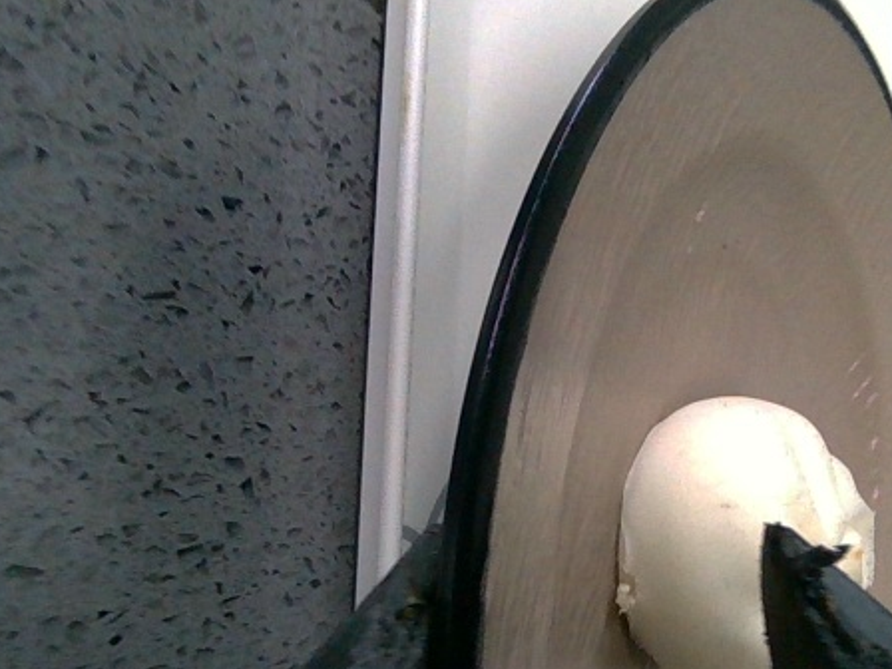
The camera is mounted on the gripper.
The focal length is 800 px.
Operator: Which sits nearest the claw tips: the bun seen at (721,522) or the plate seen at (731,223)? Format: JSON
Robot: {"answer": "bun"}
